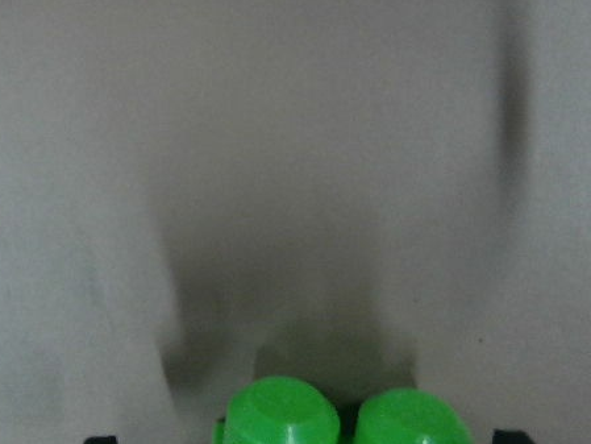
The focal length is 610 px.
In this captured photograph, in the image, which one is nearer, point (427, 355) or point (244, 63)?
point (244, 63)

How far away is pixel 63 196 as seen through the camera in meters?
0.137

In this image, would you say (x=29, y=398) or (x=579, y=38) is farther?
(x=29, y=398)

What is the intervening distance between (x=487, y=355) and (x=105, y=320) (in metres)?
0.097

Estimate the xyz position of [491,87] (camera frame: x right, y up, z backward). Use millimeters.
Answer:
(42, 29, -136)

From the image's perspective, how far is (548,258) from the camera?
152mm

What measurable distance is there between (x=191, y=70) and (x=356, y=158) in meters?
0.041

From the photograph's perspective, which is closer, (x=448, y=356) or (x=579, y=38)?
(x=579, y=38)

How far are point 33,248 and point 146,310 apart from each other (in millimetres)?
31

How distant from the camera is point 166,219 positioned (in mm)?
141

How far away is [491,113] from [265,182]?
5.2cm

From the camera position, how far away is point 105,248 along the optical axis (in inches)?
5.61

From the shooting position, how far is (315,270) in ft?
0.487

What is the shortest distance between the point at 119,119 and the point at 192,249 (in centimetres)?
3.5

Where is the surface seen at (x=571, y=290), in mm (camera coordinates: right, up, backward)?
(68, -17, -156)

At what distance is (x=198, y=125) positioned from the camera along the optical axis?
0.439 feet

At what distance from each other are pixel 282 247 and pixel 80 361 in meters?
0.060

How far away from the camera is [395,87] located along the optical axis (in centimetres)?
13.4

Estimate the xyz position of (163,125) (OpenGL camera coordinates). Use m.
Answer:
(-0.029, 0.021, -0.133)

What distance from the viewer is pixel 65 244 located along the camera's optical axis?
0.141 metres

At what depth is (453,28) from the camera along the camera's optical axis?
0.131m
